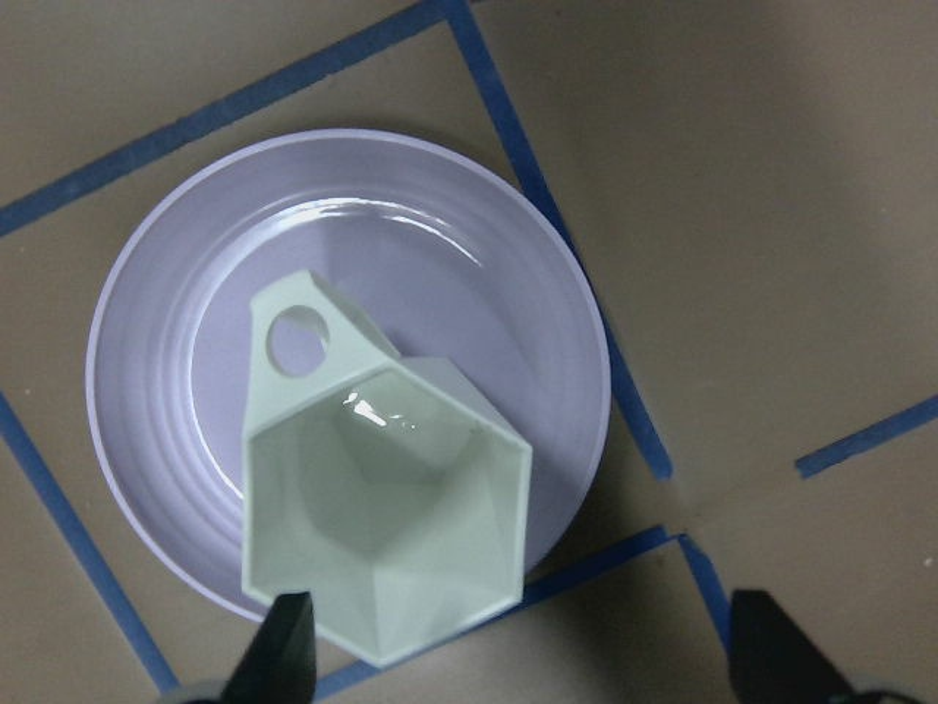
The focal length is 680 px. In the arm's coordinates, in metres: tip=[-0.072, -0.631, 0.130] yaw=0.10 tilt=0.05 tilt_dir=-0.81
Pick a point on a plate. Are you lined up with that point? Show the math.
Plate: at (463, 275)
Where the gripper would land: (514, 549)
Error right in the picture ≈ -0.011 m
Error up in the picture ≈ 0.072 m
Picture right, in the arm's axes = (cos(yaw), sin(yaw)) = (cos(0.10), sin(0.10)) = (0.995, 0.100)
Picture up, in the arm's axes = (-sin(yaw), cos(yaw)) = (-0.100, 0.995)
Move = error right × picture right + error up × picture up = -0.011 × (0.995, 0.100) + 0.072 × (-0.100, 0.995) = (-0.018, 0.071) m
New position = tip + move = (-0.072, -0.631) + (-0.018, 0.071) = (-0.090, -0.560) m
Distance to move = √((-0.018)² + 0.071²) = 0.073 m
Lined up (within 0.02 m)? 0.073 ≥ 0.02, so no
